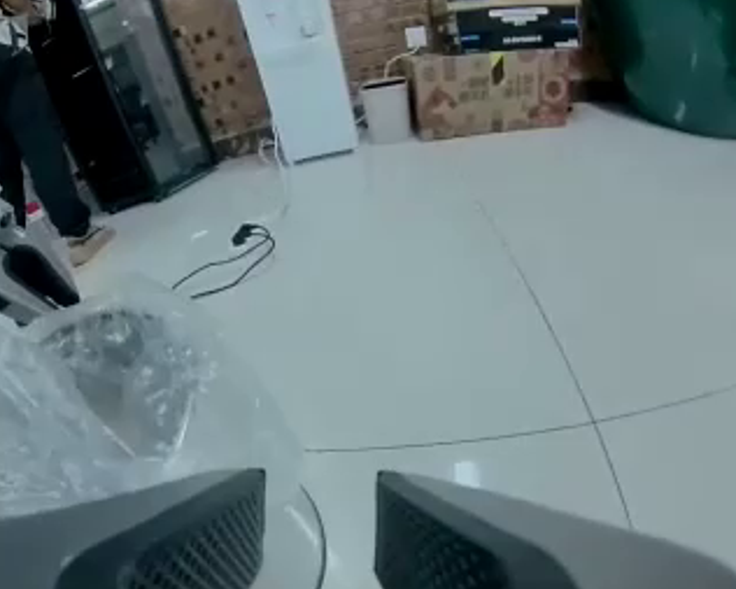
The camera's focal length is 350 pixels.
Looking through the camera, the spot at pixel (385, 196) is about 40.0 inches away.
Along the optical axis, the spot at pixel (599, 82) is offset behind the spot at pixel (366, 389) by 39.1 inches.
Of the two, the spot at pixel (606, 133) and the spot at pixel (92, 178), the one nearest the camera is the spot at pixel (606, 133).
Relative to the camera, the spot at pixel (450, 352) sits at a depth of 21.6 inches.
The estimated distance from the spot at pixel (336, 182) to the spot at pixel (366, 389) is 33.0 inches.
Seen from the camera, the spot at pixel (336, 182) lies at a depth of 45.7 inches.
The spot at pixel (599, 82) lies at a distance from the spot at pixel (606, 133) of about 24.1 inches.
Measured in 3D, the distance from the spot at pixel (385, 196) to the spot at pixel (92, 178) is 58.9 inches.
